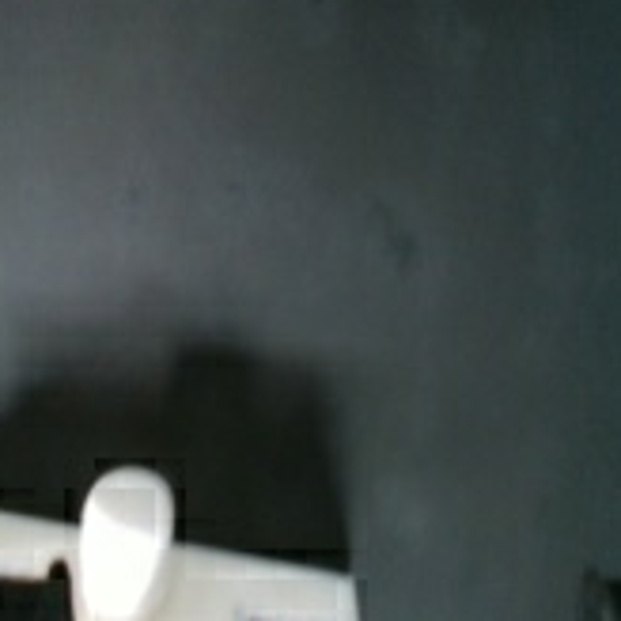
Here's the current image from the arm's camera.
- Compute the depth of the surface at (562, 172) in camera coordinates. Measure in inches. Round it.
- 6 inches.
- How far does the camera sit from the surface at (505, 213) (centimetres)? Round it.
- 15 centimetres.
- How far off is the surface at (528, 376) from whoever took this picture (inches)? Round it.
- 6 inches.
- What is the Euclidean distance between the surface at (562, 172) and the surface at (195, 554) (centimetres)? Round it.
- 11 centimetres.
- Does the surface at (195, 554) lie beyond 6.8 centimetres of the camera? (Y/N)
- Y.
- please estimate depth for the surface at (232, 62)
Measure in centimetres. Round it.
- 14 centimetres.
